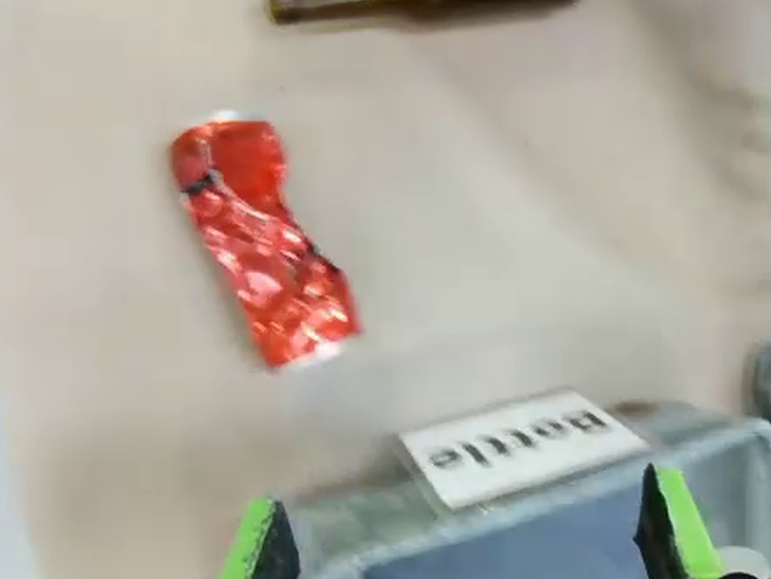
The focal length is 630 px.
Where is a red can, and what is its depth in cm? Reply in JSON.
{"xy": [266, 244], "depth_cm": 29.5}
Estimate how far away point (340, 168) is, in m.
0.34
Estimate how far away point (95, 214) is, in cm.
31.3
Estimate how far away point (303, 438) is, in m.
0.33
